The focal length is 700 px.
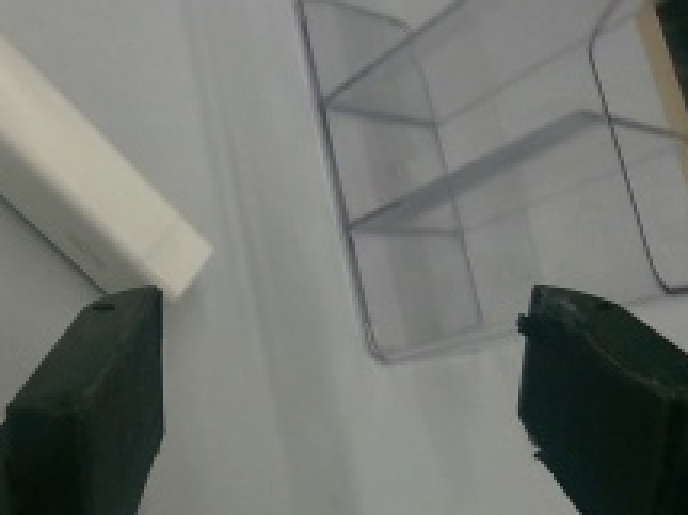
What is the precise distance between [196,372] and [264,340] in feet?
0.076

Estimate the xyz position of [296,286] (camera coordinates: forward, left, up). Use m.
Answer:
(0.198, 0.014, -0.008)

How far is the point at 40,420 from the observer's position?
0.063 meters

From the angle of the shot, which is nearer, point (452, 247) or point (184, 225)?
point (184, 225)

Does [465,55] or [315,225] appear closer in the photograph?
[465,55]

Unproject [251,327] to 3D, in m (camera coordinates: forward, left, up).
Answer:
(0.184, 0.025, -0.019)

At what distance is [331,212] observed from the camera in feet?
0.707

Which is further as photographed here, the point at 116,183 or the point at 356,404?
the point at 356,404

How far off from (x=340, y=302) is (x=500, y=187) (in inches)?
2.23

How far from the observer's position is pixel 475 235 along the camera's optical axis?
0.627 feet

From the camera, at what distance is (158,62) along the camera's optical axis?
0.189 meters

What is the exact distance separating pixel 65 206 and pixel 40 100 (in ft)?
0.071

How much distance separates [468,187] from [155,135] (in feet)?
0.275

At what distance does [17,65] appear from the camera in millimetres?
136

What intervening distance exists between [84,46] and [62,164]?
2.04 inches

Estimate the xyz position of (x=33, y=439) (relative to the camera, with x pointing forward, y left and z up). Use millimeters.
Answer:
(63, 30, -17)

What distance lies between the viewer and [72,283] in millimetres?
153

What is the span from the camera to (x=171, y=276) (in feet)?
0.486

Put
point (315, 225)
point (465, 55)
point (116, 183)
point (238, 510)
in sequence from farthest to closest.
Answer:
point (315, 225) > point (465, 55) > point (238, 510) > point (116, 183)

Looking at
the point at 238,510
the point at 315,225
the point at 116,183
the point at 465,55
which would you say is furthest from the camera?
the point at 315,225

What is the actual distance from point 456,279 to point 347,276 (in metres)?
0.034

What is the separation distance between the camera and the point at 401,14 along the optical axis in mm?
202

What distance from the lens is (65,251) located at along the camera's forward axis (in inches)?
5.84
